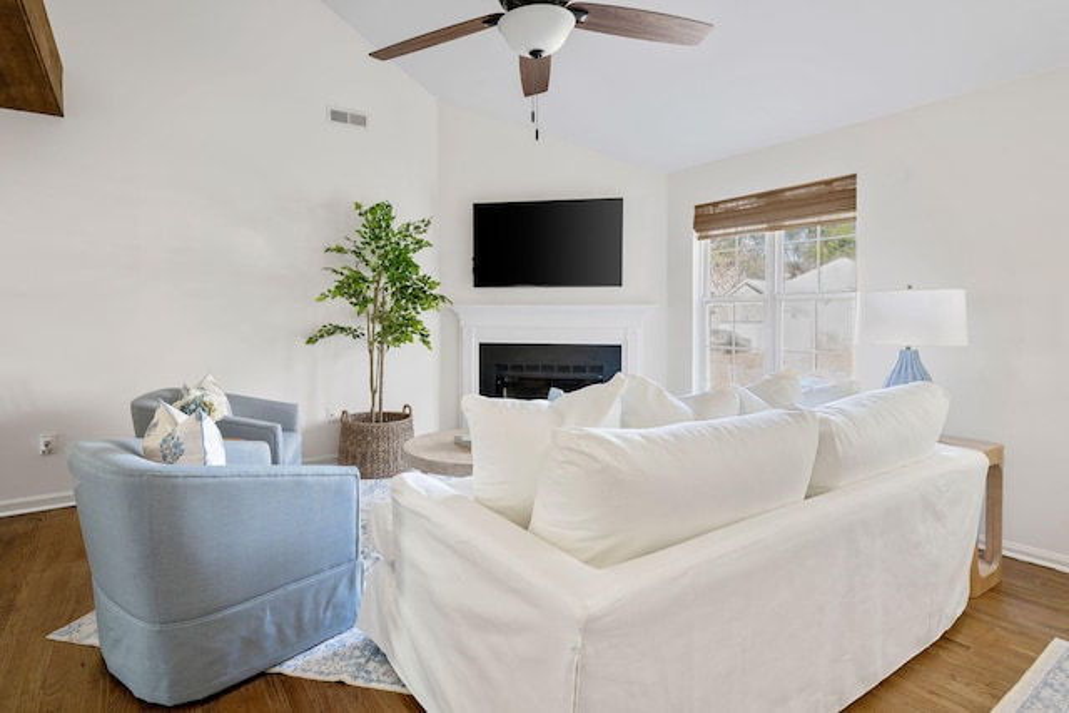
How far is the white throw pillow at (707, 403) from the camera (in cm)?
187.9
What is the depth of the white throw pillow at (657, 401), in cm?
177.4
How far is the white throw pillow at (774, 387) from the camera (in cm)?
211.3
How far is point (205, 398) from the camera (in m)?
2.895
